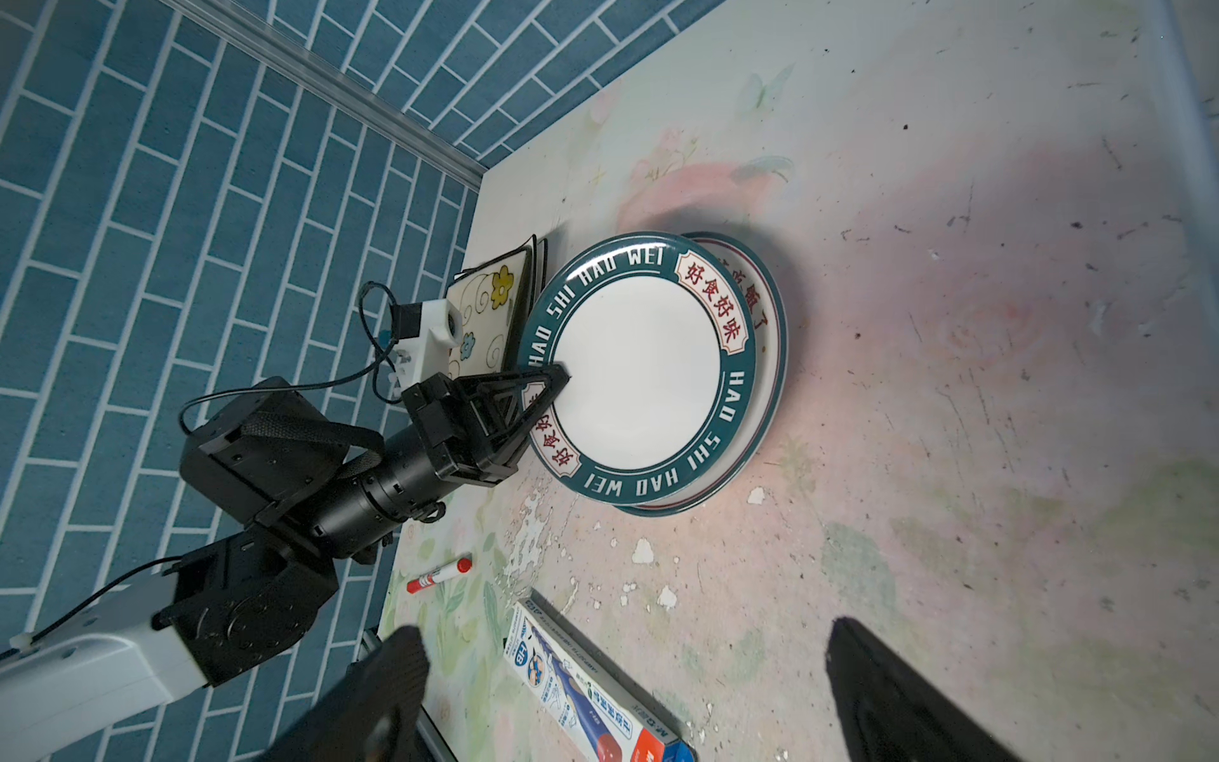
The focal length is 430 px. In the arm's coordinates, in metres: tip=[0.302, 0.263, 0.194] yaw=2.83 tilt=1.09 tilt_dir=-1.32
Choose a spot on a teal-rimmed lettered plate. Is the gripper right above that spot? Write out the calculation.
Teal-rimmed lettered plate: pixel (640, 315)
Spot straight below the gripper: (875, 608)
Gap right in the picture ≈ -0.099 m
Gap up in the picture ≈ 0.177 m
Picture right, in the arm's axes = (cos(yaw), sin(yaw)) = (cos(2.83), sin(2.83)) = (-0.952, 0.307)
Picture up, in the arm's axes = (-sin(yaw), cos(yaw)) = (-0.307, -0.952)
Move = gap right * picture right + gap up * picture up = -0.099 * (-0.952, 0.307) + 0.177 * (-0.307, -0.952) = (0.040, -0.199) m
Goal = tip + move = (0.302, 0.263) + (0.040, -0.199) = (0.342, 0.064) m
Distance to move = sqrt(0.040^2 + (-0.199)^2) = 0.203 m
Lined up (within 0.02 m)? 0.203 >= 0.02, so no
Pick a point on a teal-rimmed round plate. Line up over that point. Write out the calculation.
Teal-rimmed round plate: pixel (764, 398)
Spot straight below the gripper: (875, 608)
Gap right in the picture ≈ -0.030 m
Gap up in the picture ≈ 0.107 m
Picture right, in the arm's axes = (cos(yaw), sin(yaw)) = (cos(2.83), sin(2.83)) = (-0.952, 0.307)
Picture up, in the arm's axes = (-sin(yaw), cos(yaw)) = (-0.307, -0.952)
Move = gap right * picture right + gap up * picture up = -0.030 * (-0.952, 0.307) + 0.107 * (-0.307, -0.952) = (-0.004, -0.111) m
Goal = tip + move = (0.302, 0.263) + (-0.004, -0.111) = (0.298, 0.152) m
Distance to move = sqrt((-0.004)^2 + (-0.111)^2) = 0.111 m
Lined up already (within 0.02 m)? 0.111 >= 0.02, so no
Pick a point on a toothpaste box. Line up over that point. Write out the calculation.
Toothpaste box: pixel (616, 731)
Spot straight below the gripper: (875, 608)
Gap right in the picture ≈ -0.171 m
Gap up in the picture ≈ -0.075 m
Picture right, in the arm's axes = (cos(yaw), sin(yaw)) = (cos(2.83), sin(2.83)) = (-0.952, 0.307)
Picture up, in the arm's axes = (-sin(yaw), cos(yaw)) = (-0.307, -0.952)
Move = gap right * picture right + gap up * picture up = -0.171 * (-0.952, 0.307) + (-0.075) * (-0.307, -0.952) = (0.186, 0.019) m
Goal = tip + move = (0.302, 0.263) + (0.186, 0.019) = (0.488, 0.282) m
Distance to move = sqrt(0.186^2 + 0.019^2) = 0.187 m
Lined up already (within 0.02 m)? 0.187 >= 0.02, so no
